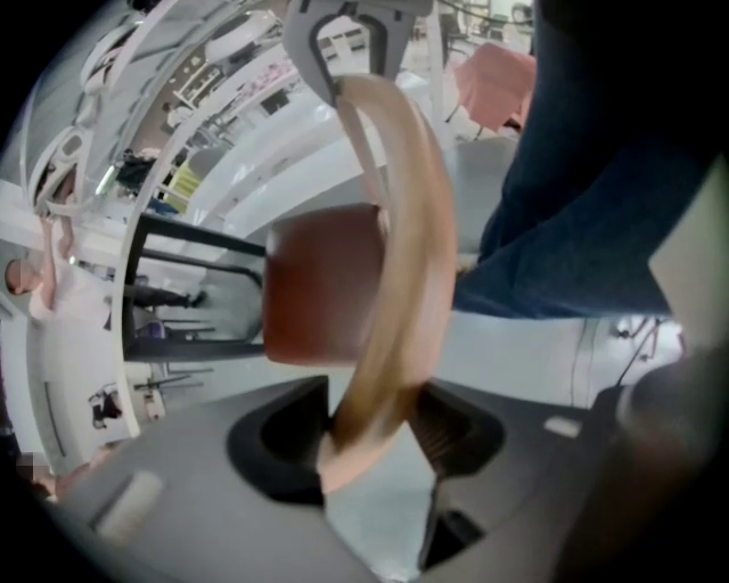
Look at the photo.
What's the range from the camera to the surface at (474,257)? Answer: Roughly 65.4 centimeters.
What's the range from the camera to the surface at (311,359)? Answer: Roughly 29.8 centimeters.
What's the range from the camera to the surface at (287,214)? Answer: Roughly 97.8 centimeters.
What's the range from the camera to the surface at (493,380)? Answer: Roughly 57.2 centimeters.
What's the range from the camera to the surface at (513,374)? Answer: Roughly 54.7 centimeters.
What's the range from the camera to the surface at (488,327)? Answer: Roughly 62.5 centimeters.
